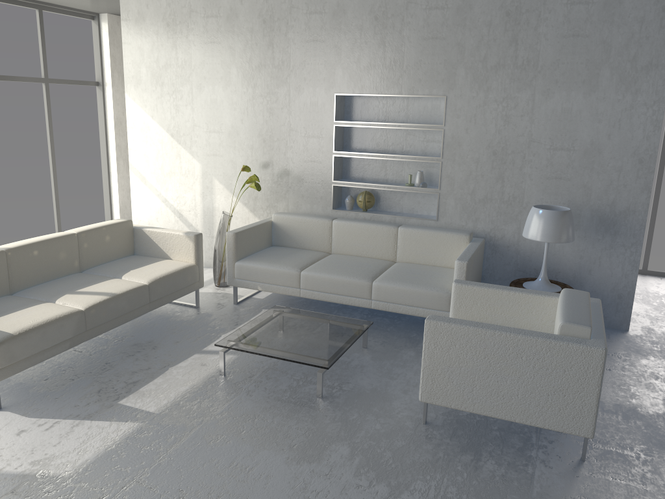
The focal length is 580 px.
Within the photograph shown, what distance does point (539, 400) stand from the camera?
8.62 feet

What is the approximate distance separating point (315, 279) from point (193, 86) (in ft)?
7.58

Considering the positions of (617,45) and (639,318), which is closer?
(617,45)

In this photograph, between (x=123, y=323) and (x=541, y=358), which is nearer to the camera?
(x=541, y=358)

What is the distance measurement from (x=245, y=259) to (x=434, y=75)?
205 cm

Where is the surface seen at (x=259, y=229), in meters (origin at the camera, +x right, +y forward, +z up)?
(-0.61, 4.82, 0.17)

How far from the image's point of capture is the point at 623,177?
13.5 ft

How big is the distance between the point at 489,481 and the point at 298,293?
86.5 inches

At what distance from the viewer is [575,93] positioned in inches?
162

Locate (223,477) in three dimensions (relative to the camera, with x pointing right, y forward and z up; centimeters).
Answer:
(-47, 249, -99)

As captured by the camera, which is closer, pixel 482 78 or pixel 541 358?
pixel 541 358

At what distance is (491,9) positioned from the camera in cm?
420

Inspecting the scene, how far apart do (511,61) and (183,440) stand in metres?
3.40

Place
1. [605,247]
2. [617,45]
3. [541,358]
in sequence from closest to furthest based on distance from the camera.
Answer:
[541,358] → [617,45] → [605,247]

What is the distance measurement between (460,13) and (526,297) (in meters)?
2.30

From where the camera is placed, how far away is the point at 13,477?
2.45m

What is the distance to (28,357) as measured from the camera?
10.2ft

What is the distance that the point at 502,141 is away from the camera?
437 centimetres

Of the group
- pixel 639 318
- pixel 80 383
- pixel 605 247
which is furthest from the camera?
pixel 639 318

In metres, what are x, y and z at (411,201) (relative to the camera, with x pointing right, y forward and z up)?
(0.68, 4.96, 0.41)

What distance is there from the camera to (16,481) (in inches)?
95.4

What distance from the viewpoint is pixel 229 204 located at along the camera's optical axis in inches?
213

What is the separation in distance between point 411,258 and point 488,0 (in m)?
1.99
